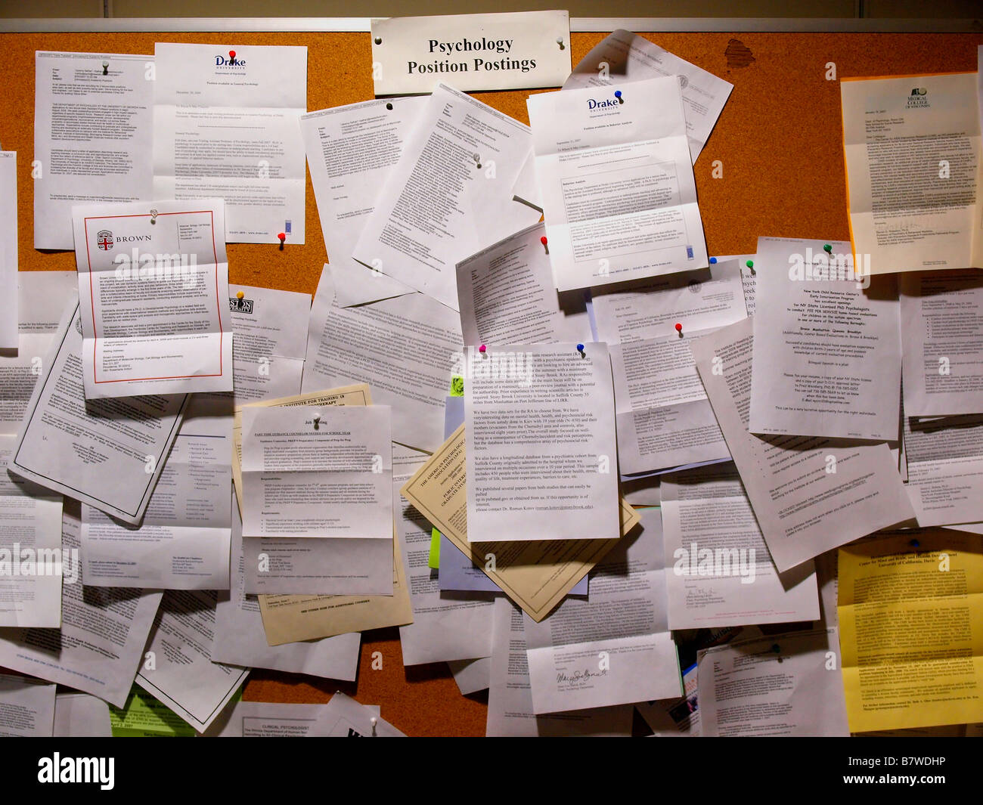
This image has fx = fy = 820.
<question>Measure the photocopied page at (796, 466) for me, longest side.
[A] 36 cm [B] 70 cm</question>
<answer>[A] 36 cm</answer>
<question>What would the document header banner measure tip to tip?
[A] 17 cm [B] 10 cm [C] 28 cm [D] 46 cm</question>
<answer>[C] 28 cm</answer>
